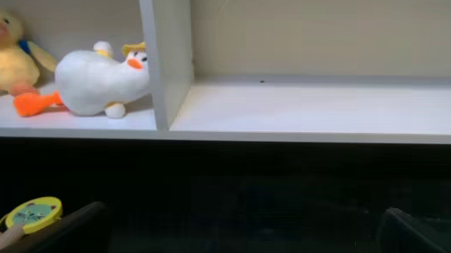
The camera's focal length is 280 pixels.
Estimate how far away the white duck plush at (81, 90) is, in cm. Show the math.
Physical size ≈ 7.2 cm
Edges: (81, 115), (82, 51)
Size in the image = √((82 − 81)² + (115 − 51)²) = 64 px
Depth = focal length × physical size ÷ size in the image = 280 × 7.2 ÷ 64 = 31.5 cm
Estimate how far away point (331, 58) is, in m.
0.46
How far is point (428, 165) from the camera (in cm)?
36.6
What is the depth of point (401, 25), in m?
0.44
